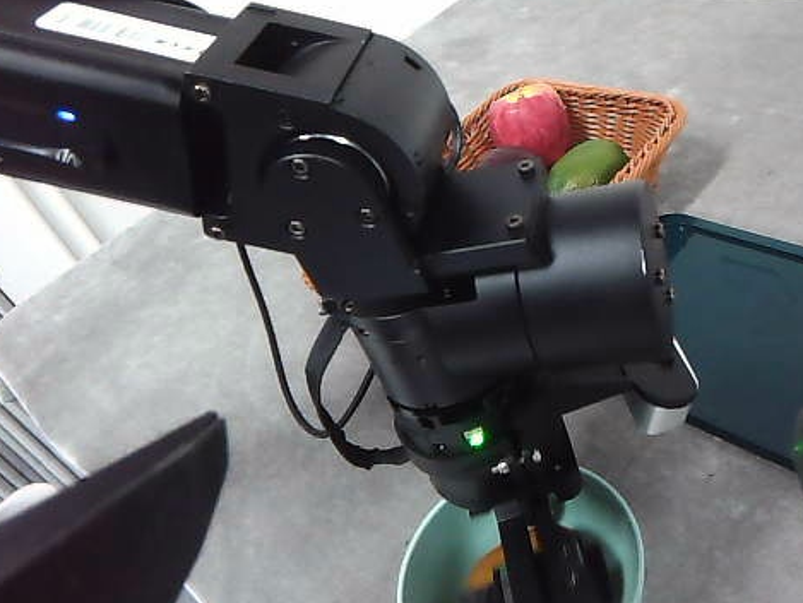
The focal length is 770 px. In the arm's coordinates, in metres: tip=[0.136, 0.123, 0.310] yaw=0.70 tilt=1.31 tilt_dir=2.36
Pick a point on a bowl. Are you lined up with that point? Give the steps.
Bowl: pixel (420, 595)
Spot straight below the gripper: below the picture
Offset right in the picture: about -0.120 m
Offset up in the picture: about 0.122 m
Picture right, in the arm's axes = (cos(yaw), sin(yaw)) = (cos(0.70), sin(0.70)) = (0.765, 0.644)
Picture up, in the arm's axes = (-sin(yaw), cos(yaw)) = (-0.644, 0.765)
Move = offset right * picture right + offset up * picture up = -0.120 * (0.765, 0.644) + 0.122 * (-0.644, 0.765) = (-0.170, 0.016) m
Goal = tip + move = (0.136, 0.123) + (-0.170, 0.016) = (-0.034, 0.139) m
Distance to move = sqrt((-0.170)^2 + 0.016^2) = 0.171 m
Lined up (within 0.02 m)? 0.171 >= 0.02, so no
